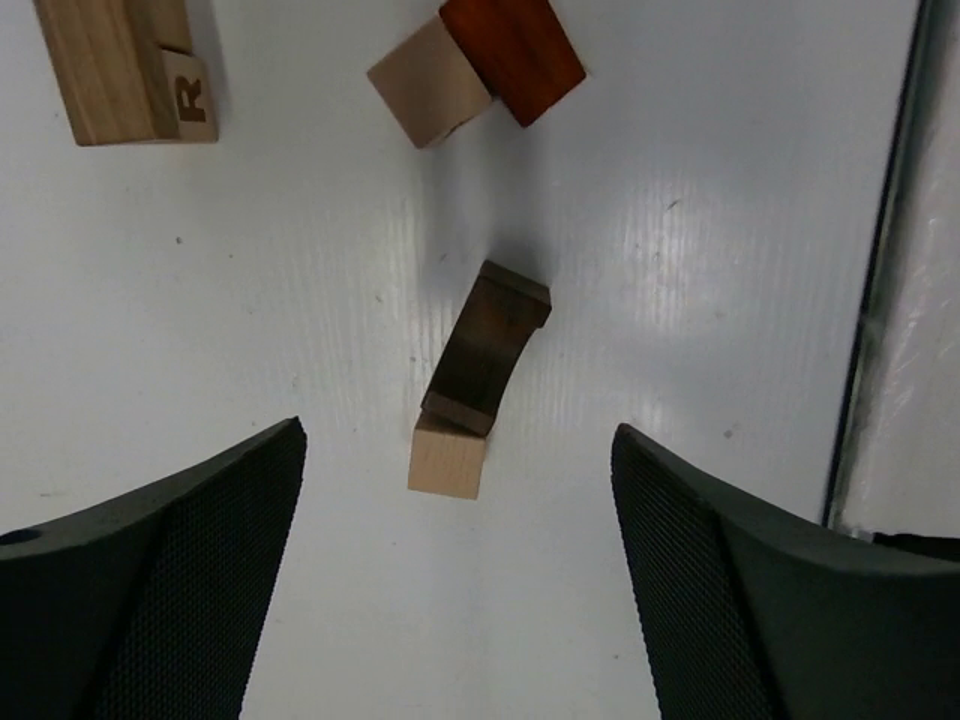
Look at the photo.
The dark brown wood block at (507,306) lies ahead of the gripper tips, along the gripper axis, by 8 cm.
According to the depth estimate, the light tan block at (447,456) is 24 cm from the camera.
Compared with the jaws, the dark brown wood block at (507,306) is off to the right.
